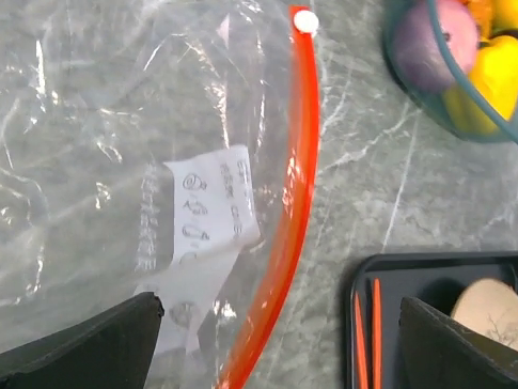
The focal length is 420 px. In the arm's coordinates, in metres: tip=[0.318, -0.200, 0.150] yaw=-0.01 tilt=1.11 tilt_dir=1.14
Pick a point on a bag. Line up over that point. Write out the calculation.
Bag: pixel (129, 131)
Spot straight below the gripper: (146, 295)
Offset right in the image ≈ -0.016 m
Offset up in the image ≈ 0.098 m
Image right, in the arm's axes = (cos(yaw), sin(yaw)) = (cos(-0.01), sin(-0.01)) = (1.000, -0.010)
Image up, in the arm's axes = (-sin(yaw), cos(yaw)) = (0.010, 1.000)
Move = offset right · image right + offset up · image up = -0.016 · (1.000, -0.010) + 0.098 · (0.010, 1.000) = (-0.015, 0.098) m
Goal = tip + move = (0.318, -0.200) + (-0.015, 0.098) = (0.303, -0.102) m
Distance to move = √((-0.015)² + 0.098²) = 0.099 m
Lined up to begin with (within 0.02 m)? 0.099 ≥ 0.02, so no
